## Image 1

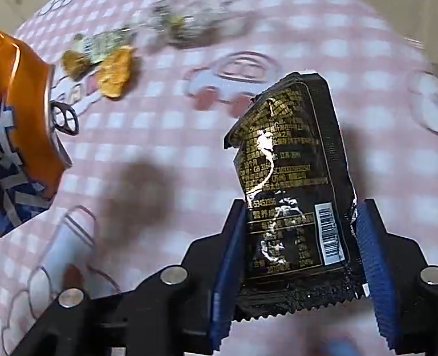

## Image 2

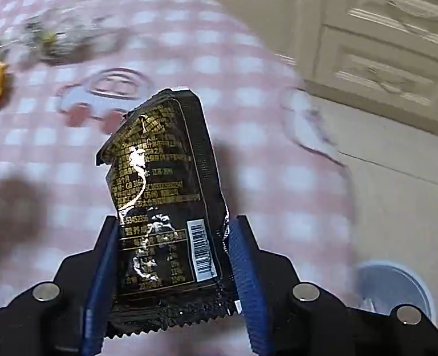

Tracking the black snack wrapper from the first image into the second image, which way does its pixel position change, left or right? left
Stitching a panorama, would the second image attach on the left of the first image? no
